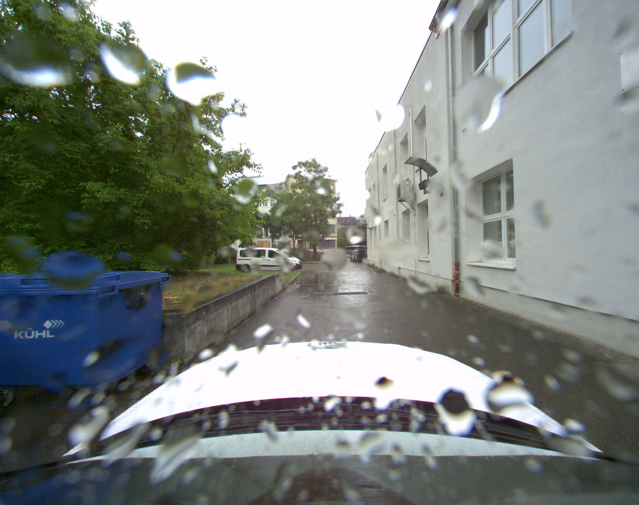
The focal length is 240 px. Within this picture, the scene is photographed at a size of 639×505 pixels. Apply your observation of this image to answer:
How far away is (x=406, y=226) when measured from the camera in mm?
12096

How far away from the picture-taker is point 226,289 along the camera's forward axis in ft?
17.1

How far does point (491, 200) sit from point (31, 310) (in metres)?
8.86

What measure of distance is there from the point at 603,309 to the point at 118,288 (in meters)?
6.14

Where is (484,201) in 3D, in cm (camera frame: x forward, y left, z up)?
(685, -459, 140)

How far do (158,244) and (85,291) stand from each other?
5.70 metres

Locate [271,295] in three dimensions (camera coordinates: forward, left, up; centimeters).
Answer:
(789, 174, -143)

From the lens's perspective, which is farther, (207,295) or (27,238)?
(27,238)

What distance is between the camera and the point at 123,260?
6.20 metres

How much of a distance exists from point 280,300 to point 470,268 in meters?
5.64

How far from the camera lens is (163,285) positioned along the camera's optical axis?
3100mm

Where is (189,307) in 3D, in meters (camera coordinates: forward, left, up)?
(3.63, 2.04, -0.85)

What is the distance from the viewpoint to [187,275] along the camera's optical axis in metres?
9.14

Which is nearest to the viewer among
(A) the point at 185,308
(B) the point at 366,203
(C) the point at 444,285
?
(A) the point at 185,308

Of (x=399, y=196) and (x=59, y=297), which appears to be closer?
(x=59, y=297)

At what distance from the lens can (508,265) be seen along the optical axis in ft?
17.4

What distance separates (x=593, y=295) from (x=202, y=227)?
31.3 ft

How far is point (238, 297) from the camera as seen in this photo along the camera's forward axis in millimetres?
5056

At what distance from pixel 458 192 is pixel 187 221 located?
8637mm

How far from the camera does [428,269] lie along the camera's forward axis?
9.04 meters

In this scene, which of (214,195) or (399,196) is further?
(399,196)

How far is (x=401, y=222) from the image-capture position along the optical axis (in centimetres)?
1227

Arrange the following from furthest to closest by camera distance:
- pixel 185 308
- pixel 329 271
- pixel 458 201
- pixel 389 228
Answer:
pixel 329 271 → pixel 389 228 → pixel 458 201 → pixel 185 308
